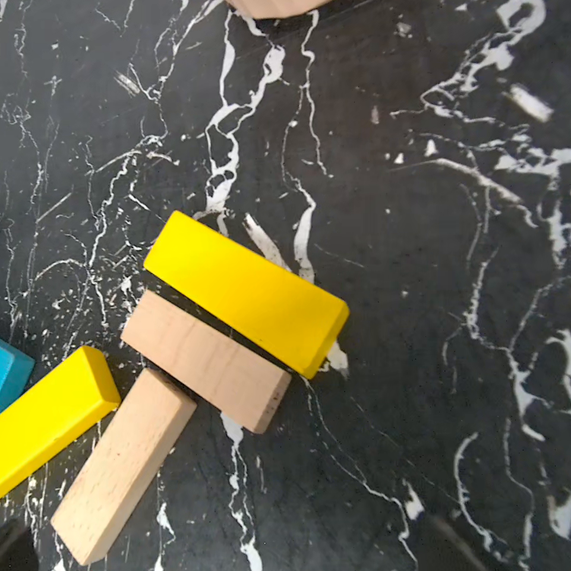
Find the real distance, not the image one, between the small tan block at pixel (153, 414) and the long yellow block at pixel (74, 397). Give it in millimetres. Leave out the unit. Answer: 44
Please work out how wide the small tan block at pixel (153, 414) is. Give it in millimetres. Leave out the unit. Answer: 28
What's your best estimate of how long the small tan block at pixel (153, 414) is (millimetres)? Leave out the unit. Answer: 76
